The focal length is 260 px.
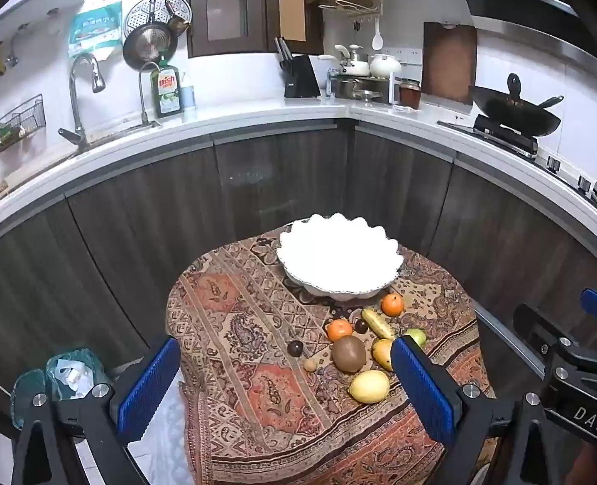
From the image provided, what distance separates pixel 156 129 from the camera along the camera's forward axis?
506mm

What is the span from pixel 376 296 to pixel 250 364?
0.992 feet

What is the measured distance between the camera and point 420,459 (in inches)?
9.61

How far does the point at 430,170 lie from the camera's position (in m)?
0.585

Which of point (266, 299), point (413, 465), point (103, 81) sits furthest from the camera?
point (103, 81)

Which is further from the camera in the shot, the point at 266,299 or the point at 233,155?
the point at 233,155

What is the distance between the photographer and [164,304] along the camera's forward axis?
72.3 cm

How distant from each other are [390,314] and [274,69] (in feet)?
3.912

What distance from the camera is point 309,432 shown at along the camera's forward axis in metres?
0.300

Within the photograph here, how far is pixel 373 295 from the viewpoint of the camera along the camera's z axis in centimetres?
49.1

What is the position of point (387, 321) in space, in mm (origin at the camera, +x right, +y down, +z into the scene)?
(183, 156, 480)

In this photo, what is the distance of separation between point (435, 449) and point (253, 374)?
0.331 metres

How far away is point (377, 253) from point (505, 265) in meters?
0.342

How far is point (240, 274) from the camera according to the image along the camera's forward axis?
0.590 metres

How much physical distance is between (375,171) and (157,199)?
24.84 inches

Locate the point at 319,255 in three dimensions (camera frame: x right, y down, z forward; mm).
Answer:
(53, 33, 635)

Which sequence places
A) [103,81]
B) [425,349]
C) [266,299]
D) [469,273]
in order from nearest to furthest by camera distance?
[425,349] → [266,299] → [469,273] → [103,81]

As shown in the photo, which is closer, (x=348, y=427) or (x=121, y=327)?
(x=348, y=427)

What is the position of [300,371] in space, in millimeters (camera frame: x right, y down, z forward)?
(5, 215, 391)

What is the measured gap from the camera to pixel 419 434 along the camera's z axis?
28.0cm

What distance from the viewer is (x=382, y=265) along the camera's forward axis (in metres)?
0.584

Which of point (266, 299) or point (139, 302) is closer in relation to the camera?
point (266, 299)

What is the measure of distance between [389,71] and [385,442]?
1305 millimetres
